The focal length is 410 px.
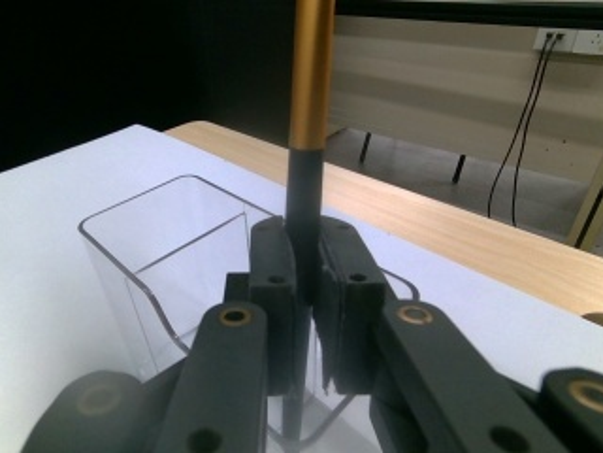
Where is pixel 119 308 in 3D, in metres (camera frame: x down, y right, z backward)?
(0.037, -0.082, -0.176)

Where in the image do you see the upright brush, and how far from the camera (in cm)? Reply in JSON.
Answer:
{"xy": [311, 114], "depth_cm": 8.8}

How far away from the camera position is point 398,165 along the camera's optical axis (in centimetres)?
189.0

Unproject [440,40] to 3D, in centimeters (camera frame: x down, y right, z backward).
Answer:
(-56.5, 41.7, -128.3)

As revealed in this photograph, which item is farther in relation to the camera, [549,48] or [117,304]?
[549,48]

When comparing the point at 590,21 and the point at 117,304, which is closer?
the point at 117,304

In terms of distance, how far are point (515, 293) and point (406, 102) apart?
1282 mm

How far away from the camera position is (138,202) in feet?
0.594

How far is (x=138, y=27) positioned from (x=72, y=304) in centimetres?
81.7

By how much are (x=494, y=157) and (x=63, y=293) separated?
1.352 metres

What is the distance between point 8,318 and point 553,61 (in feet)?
4.342

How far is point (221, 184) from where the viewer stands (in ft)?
1.295

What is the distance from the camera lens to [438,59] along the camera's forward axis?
131.3 centimetres

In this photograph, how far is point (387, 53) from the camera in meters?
1.404

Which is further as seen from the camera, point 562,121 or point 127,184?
point 562,121

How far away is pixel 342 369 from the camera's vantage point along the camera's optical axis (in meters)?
0.083

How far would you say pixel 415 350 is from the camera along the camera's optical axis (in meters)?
0.062

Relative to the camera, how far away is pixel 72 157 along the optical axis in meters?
0.459
